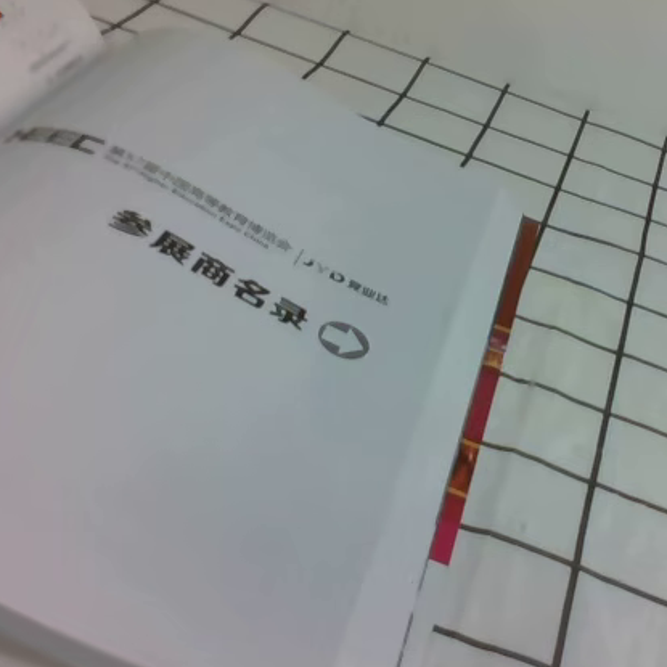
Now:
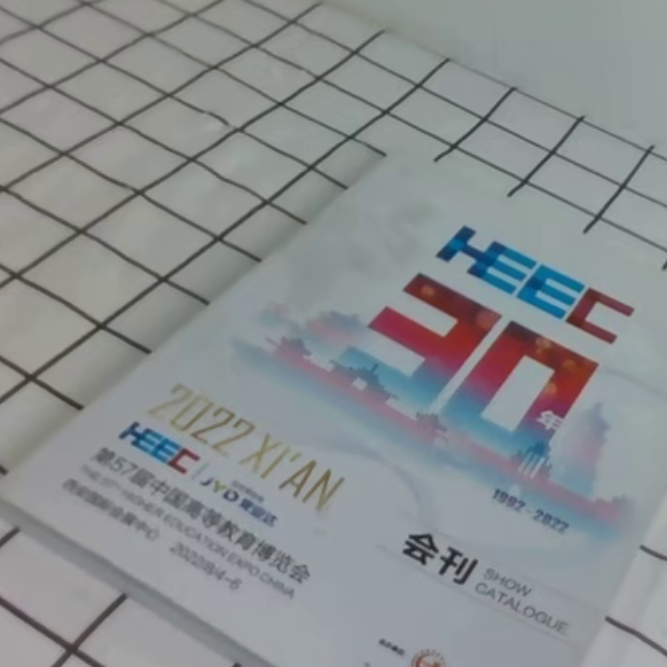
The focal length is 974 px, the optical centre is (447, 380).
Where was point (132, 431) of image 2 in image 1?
out of view
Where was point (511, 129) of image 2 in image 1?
[270, 44]
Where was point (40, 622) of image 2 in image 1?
out of view
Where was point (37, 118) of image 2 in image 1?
out of view
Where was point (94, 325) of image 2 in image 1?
out of view
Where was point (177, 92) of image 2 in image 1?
out of view
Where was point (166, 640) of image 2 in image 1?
out of view
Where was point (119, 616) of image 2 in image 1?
out of view
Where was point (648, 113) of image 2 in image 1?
[418, 21]
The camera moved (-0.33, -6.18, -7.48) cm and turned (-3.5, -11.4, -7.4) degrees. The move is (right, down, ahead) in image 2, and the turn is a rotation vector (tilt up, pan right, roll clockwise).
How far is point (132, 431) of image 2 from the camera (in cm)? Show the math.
Same point in image 1: out of view, so can't triangulate
Depth ~ 37.7 cm
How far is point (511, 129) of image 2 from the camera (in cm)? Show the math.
Same point in image 1: (270, 44)
Lens distortion: small
Corrected for the turn = (270, 44) rotated by (3.5, 11.4, 7.4) degrees = (512, -28)
Shift in y = -28 - 129 = -157 px
Pixels from centre = -28 - 380 = -408 px
Depth = (focal length * move down - pixels from centre * move ahead) / shift = (974 * (-6.18) - (-408) * (-7.48)) / (-157) = (-6019.32 - 3051.84) / (-157) = -9071.16 / (-157) = 57.8 cm
